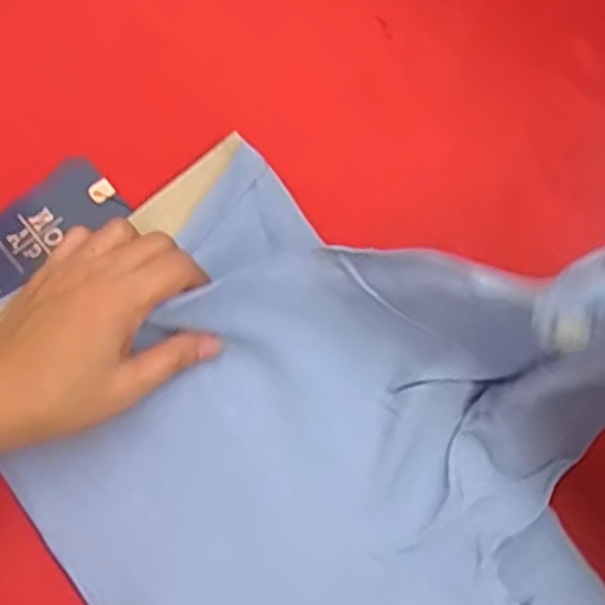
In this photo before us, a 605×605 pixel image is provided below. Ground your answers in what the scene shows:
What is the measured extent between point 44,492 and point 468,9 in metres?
0.366

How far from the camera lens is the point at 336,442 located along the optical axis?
1.227ft

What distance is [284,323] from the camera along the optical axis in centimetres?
39.6

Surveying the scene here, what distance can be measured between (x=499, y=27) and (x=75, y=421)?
0.336m

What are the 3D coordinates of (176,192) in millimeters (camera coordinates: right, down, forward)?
(-68, -59, 420)

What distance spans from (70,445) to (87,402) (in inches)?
0.89

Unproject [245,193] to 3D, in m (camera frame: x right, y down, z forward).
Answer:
(-0.030, -0.058, 0.414)

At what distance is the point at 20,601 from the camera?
1.263 feet

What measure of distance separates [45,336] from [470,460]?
207 millimetres

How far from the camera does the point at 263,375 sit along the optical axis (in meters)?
0.394

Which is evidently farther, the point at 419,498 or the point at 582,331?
the point at 419,498

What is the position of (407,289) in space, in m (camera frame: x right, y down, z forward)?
(0.045, -0.005, 0.336)

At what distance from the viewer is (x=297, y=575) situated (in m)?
0.359

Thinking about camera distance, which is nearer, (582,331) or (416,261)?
(582,331)

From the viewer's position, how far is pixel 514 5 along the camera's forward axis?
0.481 m

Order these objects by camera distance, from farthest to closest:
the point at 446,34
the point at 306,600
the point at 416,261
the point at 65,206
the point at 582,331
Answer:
the point at 446,34 → the point at 65,206 → the point at 306,600 → the point at 416,261 → the point at 582,331

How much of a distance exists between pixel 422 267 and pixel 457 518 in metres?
0.130

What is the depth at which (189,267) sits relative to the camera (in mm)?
371

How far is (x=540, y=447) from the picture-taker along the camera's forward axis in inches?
14.64

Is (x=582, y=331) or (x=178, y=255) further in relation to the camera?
(x=178, y=255)

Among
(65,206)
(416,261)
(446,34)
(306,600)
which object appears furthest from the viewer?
(446,34)

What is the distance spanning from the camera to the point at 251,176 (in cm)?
41.4

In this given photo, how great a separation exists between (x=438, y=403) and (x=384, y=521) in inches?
2.45
